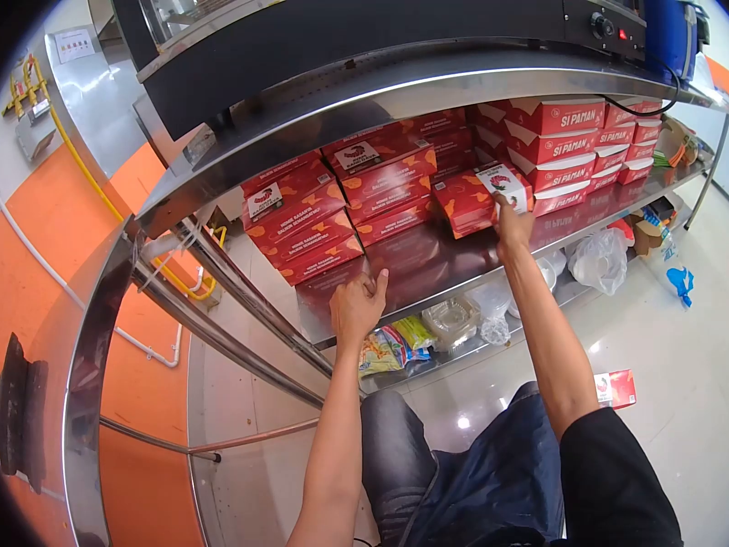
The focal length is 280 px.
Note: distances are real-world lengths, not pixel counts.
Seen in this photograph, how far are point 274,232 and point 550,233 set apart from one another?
23.13 inches

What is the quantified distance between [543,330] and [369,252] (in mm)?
390

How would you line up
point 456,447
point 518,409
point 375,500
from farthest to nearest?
1. point 456,447
2. point 518,409
3. point 375,500

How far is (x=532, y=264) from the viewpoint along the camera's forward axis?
35.5cm

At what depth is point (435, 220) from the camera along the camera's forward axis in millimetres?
590

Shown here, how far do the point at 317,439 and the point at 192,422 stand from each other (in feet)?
3.186

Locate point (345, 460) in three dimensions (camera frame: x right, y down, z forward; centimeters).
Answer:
(-2.9, 23.4, 29.8)

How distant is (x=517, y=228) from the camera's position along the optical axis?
0.385 m

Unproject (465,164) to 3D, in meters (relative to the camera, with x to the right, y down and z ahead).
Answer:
(0.248, -0.278, 0.639)

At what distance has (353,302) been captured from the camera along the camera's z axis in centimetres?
44.3

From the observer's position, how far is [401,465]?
464 millimetres

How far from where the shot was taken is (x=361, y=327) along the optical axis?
438 mm

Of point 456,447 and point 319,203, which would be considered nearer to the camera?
point 319,203

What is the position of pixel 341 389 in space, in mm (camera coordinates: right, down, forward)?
(-35, 164, 376)

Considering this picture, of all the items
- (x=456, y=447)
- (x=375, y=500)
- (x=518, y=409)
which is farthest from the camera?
(x=456, y=447)

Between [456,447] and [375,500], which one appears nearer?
[375,500]

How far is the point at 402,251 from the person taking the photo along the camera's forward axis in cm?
62.6

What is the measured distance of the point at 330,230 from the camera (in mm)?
509

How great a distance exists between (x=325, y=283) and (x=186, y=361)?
937 mm

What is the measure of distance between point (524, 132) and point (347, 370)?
1.667 feet

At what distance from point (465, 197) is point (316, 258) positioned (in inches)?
12.03

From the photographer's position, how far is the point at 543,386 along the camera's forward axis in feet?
0.983
